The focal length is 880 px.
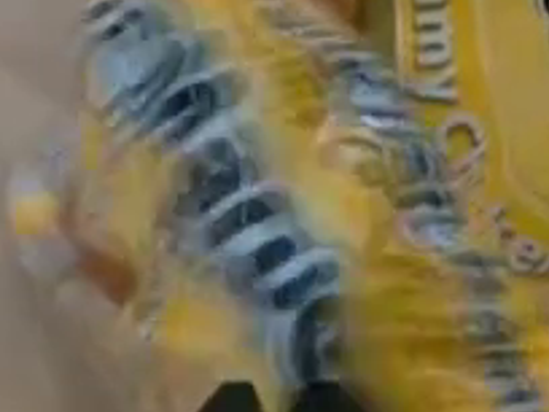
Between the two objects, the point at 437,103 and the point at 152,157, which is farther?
the point at 437,103

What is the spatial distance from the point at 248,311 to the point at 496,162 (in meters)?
0.07

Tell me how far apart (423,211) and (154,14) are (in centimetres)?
4.6

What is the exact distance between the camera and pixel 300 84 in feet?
0.39

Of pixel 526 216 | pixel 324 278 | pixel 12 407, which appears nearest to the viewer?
pixel 324 278

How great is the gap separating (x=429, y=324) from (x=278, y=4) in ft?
0.17

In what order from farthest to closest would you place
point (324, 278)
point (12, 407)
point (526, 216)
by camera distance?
point (12, 407) > point (526, 216) > point (324, 278)

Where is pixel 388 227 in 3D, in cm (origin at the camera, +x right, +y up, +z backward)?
(1.4, -0.3, -11.3)

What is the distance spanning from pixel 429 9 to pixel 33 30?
0.357 ft

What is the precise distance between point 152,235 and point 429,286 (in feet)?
0.12

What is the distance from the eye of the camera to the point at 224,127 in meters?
0.11

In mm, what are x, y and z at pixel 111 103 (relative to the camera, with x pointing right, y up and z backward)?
(-23, 14, -124)

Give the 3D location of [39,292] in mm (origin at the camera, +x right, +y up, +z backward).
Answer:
(-60, -22, -216)

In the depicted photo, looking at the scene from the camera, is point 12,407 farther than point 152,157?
Yes

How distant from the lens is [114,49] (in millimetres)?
125

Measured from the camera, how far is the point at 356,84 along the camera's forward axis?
0.407ft

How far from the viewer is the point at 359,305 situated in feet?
0.35

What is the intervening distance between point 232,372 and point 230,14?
5.0cm

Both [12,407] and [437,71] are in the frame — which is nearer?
[437,71]

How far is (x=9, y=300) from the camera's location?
215mm

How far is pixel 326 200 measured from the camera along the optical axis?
0.11 meters

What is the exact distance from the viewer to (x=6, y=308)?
21.5 centimetres

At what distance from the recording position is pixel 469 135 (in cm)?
15.7
